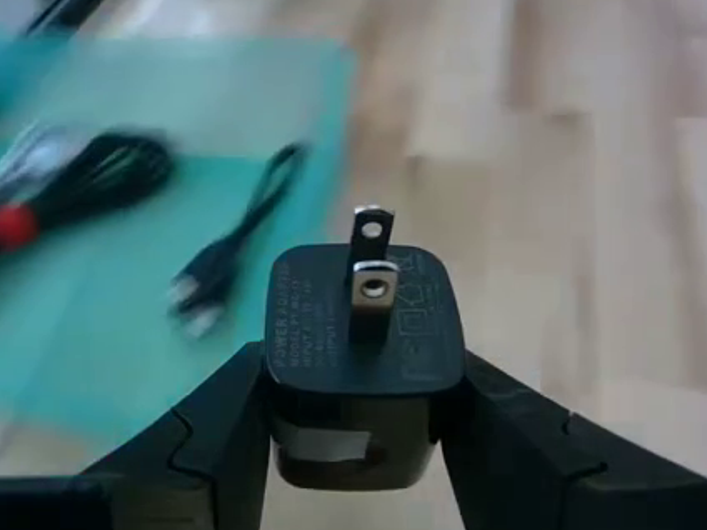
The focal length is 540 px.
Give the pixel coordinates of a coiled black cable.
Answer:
(19, 204)

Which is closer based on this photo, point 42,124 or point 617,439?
point 617,439

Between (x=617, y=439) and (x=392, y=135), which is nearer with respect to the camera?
(x=617, y=439)

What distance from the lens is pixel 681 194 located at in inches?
11.63

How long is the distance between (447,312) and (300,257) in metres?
0.028

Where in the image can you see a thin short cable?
(235, 244)

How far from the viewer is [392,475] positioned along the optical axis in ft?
0.325

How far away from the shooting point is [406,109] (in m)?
0.365

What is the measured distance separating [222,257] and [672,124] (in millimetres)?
270

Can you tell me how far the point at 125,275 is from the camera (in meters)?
0.288

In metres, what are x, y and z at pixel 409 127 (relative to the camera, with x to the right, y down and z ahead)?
(0.035, -0.088, 0.353)

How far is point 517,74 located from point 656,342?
0.214 meters

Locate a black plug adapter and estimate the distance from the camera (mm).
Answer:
(366, 355), 88 mm

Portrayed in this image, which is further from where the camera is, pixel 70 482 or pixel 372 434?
pixel 372 434

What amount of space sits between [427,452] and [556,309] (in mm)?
180

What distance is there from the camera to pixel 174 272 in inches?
11.30

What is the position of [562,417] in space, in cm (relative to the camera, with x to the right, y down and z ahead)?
(2.8, 2.1, 7.6)

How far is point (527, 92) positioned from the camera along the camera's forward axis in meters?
0.364

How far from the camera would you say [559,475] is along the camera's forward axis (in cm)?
6.2

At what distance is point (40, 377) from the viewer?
25.1cm
